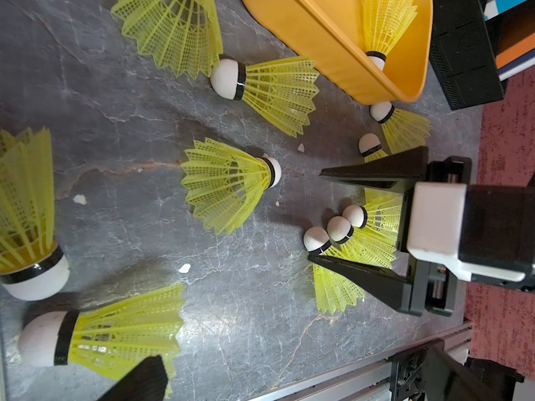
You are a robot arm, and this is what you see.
Measured only along the gripper's pointing direction, how far away from the fingertips is the neon yellow-green shuttlecock at [166, 5]? Reply in plain English. Answer: Around 169 millimetres forward.
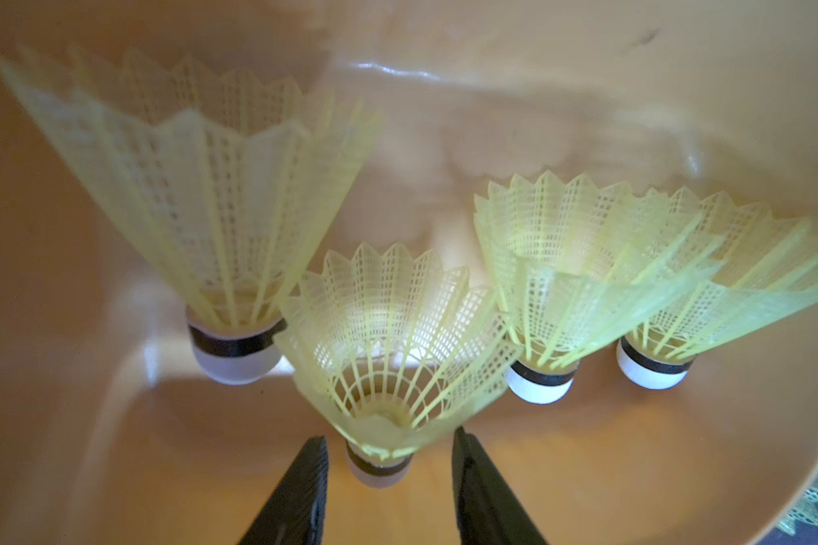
Measured only along the gripper's pointing direction, how far away from the fingertips is the neon yellow-green shuttlecock at [759, 251]? Reply in plain English. Answer: Around 49 millimetres forward.
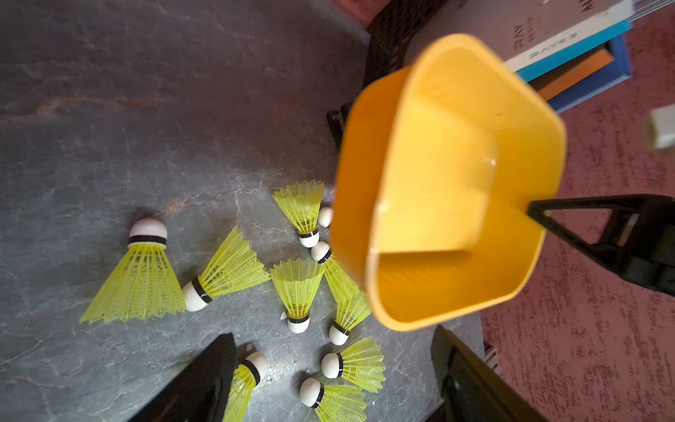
Measured only along the gripper's pointing direction, how far away from the fingertips is the neon yellow-green shuttlecock at [357, 364]? Reply in plain English. Answer: Around 134 millimetres forward.
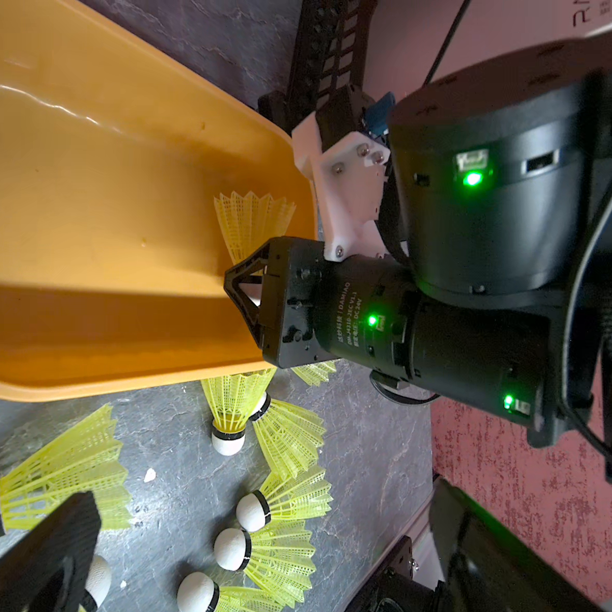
Measured only along the gripper's pointing direction, how far away from the fingertips is the neon yellow-green shuttlecock at [288, 426]? Reply in plain English. Answer: Around 164 millimetres forward.
